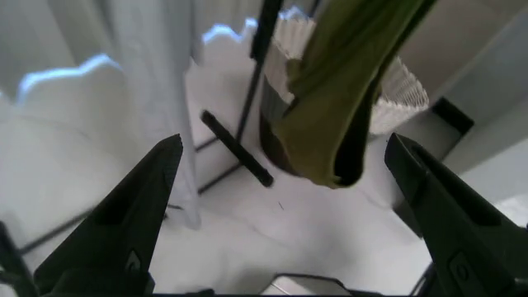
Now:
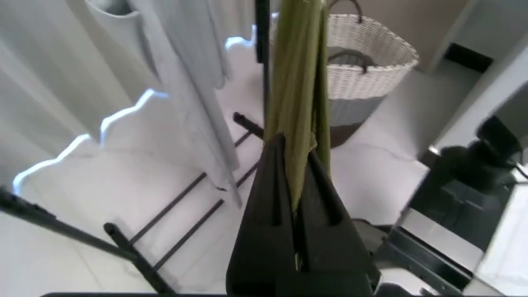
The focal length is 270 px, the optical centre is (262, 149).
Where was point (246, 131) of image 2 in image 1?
[213, 135]
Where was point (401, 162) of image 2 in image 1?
[376, 207]
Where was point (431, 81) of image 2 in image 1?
[415, 128]
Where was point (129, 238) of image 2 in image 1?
[18, 247]
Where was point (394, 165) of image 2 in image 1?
[368, 211]
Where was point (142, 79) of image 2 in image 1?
[96, 38]
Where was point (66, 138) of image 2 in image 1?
out of view
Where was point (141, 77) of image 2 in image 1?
[96, 35]
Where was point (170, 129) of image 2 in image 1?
[118, 110]
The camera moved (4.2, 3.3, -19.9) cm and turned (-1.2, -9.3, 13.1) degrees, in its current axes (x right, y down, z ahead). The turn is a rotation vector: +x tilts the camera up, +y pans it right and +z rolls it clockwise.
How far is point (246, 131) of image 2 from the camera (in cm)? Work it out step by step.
In image 1: (213, 135)
Lens distortion: small
Without the rotation = (213, 135) rotated by (1.2, 9.3, -13.1) degrees = (254, 136)
Shift in x = 254 - 246 = 8 px, too small to triangulate
Depth by eye ≈ 127.9 cm
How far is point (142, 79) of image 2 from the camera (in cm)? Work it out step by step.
In image 1: (96, 38)
Lens distortion: small
Without the rotation = (96, 38) rotated by (1.2, 9.3, -13.1) degrees = (131, 74)
Shift in x = 131 - 142 = -11 px
Pixels from centre = 131 - 262 = -131 px
Depth = (focal length * move right - pixels from centre * move ahead) / shift = (270 * 4.2 - (-131) * (-19.9)) / (-11) = (1134 - 2606.9) / (-11) = -1472.9 / (-11) = 133.9 cm
